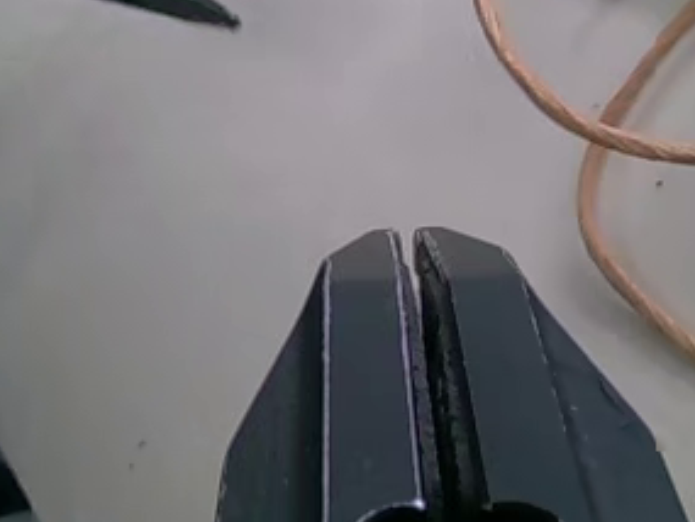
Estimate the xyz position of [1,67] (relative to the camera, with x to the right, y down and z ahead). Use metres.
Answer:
(-0.123, -0.069, 0.334)

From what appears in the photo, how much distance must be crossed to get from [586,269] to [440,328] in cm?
11.2

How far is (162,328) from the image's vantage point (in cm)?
23.8

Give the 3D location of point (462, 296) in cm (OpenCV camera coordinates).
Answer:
(0.9, 0.3, 7.9)

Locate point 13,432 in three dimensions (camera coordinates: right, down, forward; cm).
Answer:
(-8.8, 4.5, 25.5)

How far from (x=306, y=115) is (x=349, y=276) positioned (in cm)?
16.4

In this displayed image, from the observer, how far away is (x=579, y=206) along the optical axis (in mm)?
189

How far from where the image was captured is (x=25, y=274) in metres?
0.276

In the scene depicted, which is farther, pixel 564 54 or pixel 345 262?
pixel 564 54

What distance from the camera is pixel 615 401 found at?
7.2 cm

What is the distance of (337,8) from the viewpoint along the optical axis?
252 millimetres

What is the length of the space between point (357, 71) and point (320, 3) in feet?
0.104

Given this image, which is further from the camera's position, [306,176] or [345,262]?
[306,176]

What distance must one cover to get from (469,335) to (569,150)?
131 millimetres

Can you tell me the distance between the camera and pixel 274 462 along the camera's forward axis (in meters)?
0.068

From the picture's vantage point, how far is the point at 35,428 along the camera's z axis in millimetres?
251

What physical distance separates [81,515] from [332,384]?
18.2 centimetres

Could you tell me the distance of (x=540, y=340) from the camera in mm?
75

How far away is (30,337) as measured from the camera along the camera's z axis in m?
0.264

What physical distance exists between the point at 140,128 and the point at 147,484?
10.4 centimetres
